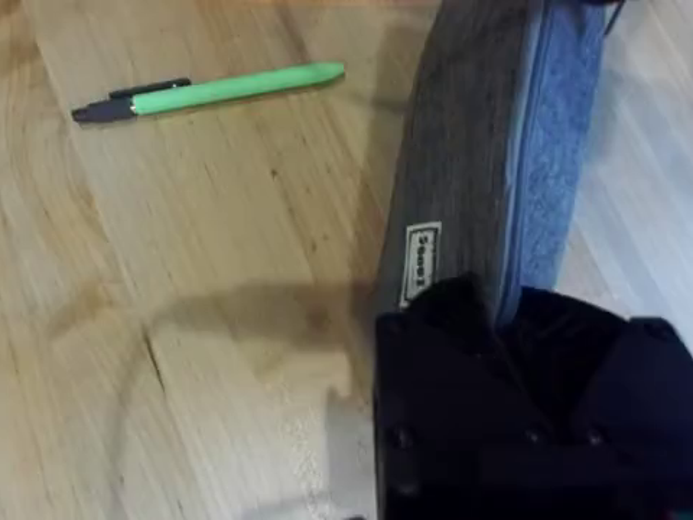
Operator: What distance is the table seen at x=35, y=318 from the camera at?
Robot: ~27.8 centimeters.
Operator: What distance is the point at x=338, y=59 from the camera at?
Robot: ~29.4 centimeters.
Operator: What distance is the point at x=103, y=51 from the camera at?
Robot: ~30.1 centimeters.
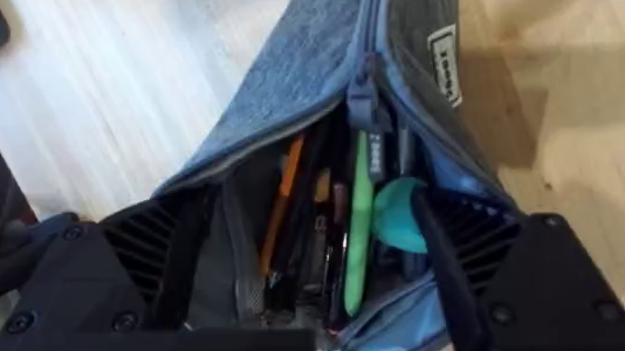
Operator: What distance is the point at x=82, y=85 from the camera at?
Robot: ~30.3 centimeters.
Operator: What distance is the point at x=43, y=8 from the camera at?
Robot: ~29.6 centimeters.
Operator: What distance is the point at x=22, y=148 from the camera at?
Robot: ~33.4 centimeters.
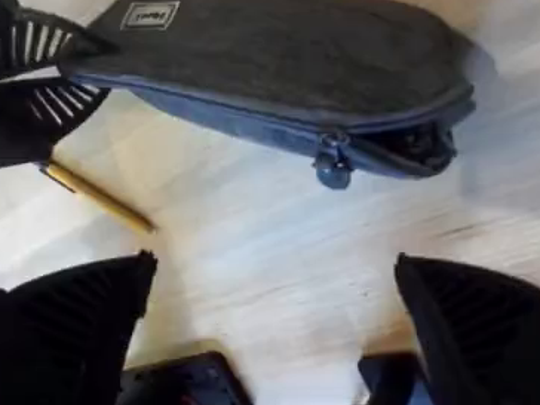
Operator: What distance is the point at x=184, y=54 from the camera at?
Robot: ~28.2 centimeters.
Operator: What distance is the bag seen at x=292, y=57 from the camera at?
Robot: ~26.5 centimeters.
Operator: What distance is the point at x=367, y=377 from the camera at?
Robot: ~39.7 centimeters.
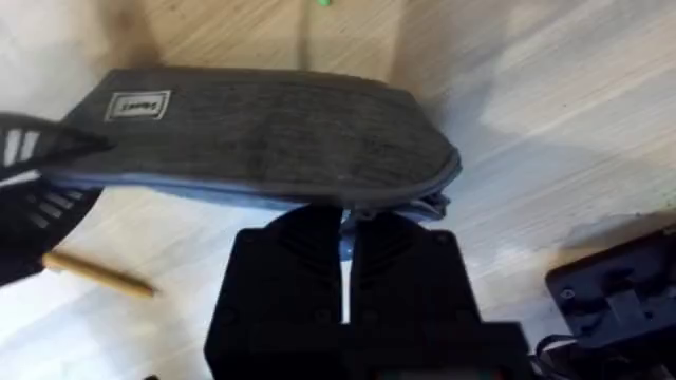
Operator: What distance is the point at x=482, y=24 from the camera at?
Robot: ~22.6 centimeters.
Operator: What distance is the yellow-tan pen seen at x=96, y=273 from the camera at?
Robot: ~34.3 centimeters.
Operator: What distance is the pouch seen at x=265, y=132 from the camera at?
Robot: ~19.8 centimeters.
